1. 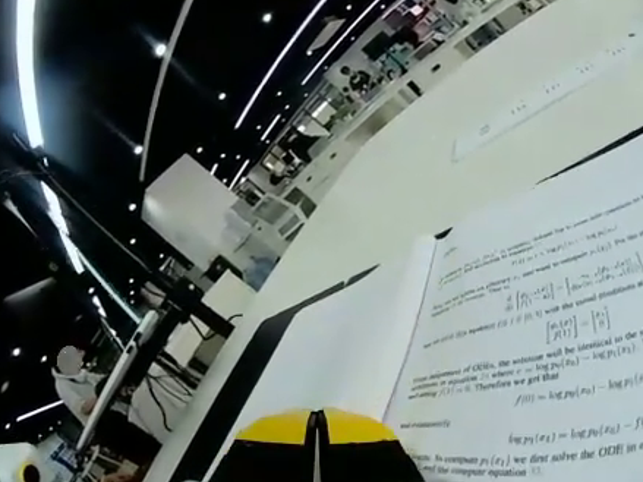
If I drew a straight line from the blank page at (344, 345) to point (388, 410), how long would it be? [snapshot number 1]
about 7.3 centimeters

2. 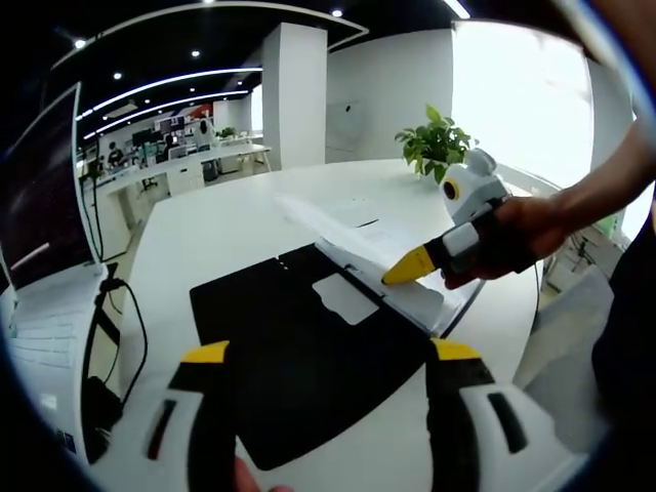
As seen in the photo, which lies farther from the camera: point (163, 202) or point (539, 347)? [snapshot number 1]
point (163, 202)

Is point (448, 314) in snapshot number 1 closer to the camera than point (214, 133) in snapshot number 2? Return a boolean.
true

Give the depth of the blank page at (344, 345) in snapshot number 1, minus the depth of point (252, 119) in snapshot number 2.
-556.2 centimeters

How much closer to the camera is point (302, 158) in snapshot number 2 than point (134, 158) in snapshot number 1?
81.2 centimeters

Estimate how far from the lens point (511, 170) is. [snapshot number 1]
about 17.6 centimeters

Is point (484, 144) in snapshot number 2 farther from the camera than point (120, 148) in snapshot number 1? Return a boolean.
false

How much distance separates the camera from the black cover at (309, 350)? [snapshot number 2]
about 25.2 centimeters

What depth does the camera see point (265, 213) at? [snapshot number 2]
about 60.1 centimeters

